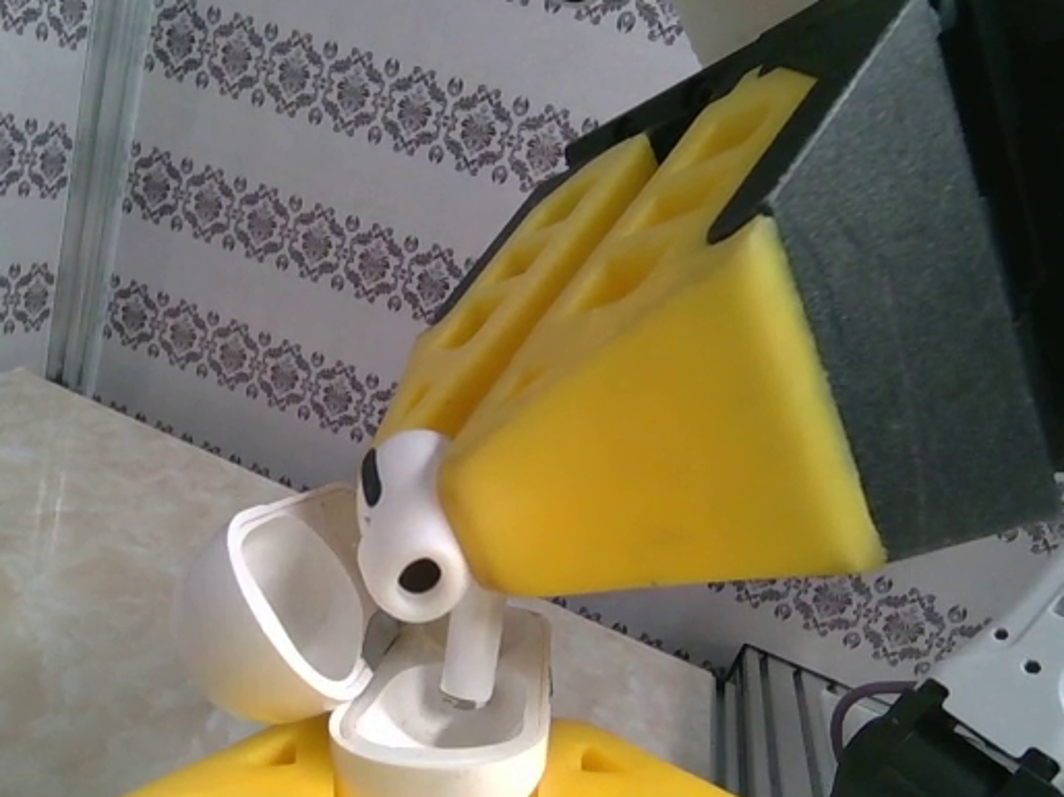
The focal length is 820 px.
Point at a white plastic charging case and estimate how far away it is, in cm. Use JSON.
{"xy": [234, 609], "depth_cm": 7.2}
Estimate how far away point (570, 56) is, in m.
0.64
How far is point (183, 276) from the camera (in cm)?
80.9
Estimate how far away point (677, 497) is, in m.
0.08
